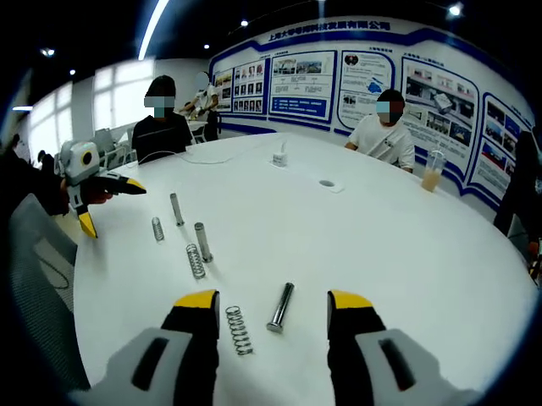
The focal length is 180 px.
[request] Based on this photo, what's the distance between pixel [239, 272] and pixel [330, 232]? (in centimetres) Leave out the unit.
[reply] 16.3
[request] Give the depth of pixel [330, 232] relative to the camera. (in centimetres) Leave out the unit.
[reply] 28.6
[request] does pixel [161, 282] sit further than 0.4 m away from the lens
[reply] No
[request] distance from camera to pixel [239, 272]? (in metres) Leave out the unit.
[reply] 0.207
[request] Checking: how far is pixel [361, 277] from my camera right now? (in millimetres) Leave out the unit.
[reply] 204
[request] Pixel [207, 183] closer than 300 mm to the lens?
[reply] No
